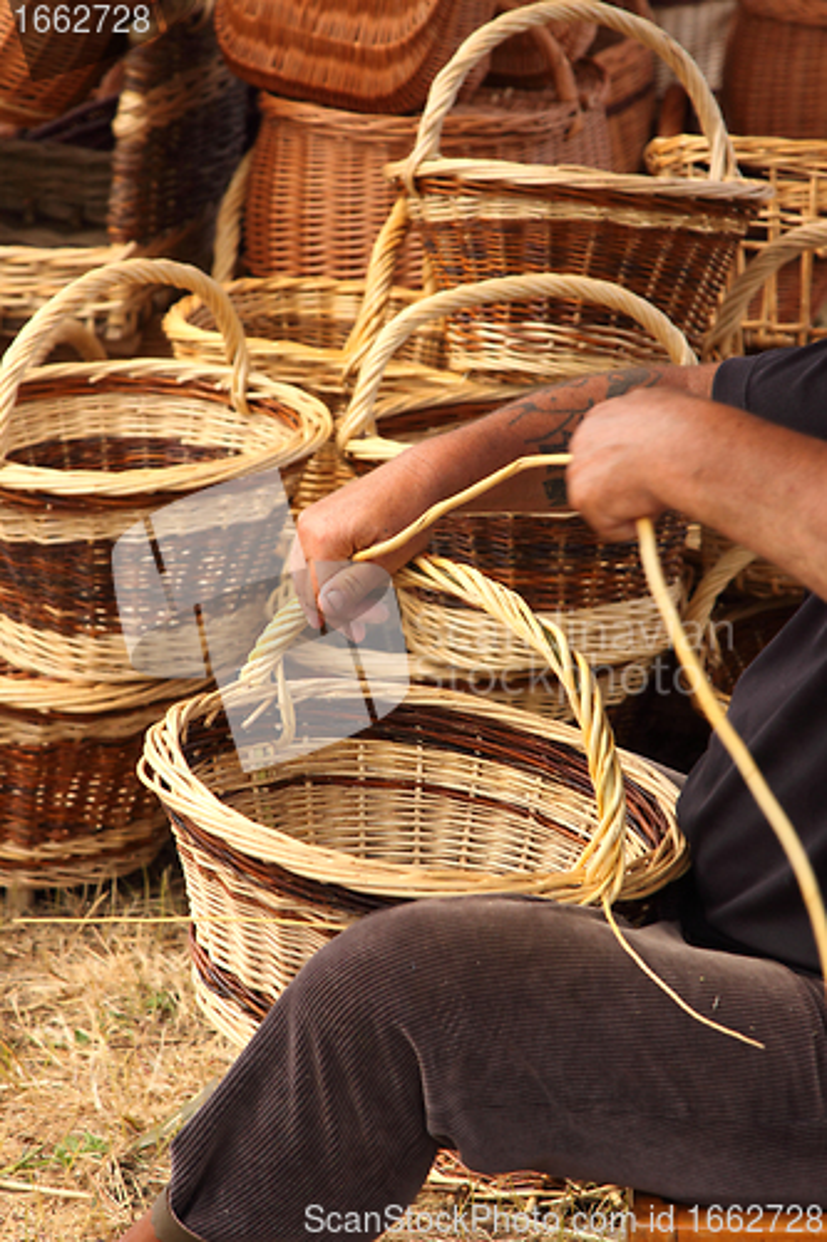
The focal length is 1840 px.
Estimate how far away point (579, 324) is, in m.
1.883
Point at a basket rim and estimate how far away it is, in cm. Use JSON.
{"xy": [338, 863], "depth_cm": 132.3}
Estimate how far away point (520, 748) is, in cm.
163.2
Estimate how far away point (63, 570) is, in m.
1.724
